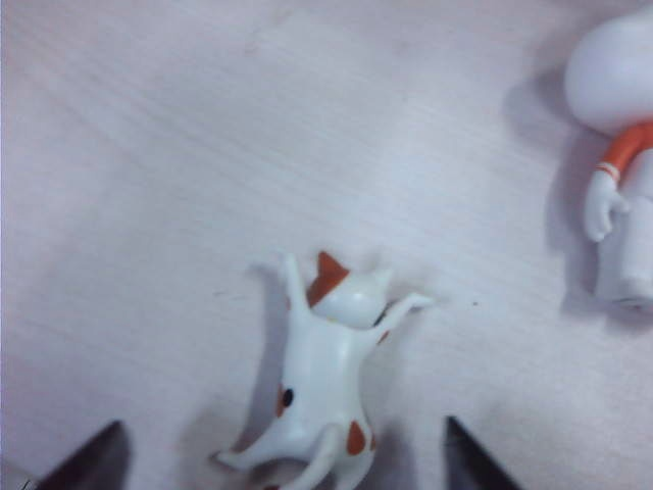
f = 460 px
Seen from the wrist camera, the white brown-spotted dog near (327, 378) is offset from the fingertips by 0.7 centimetres to the right.
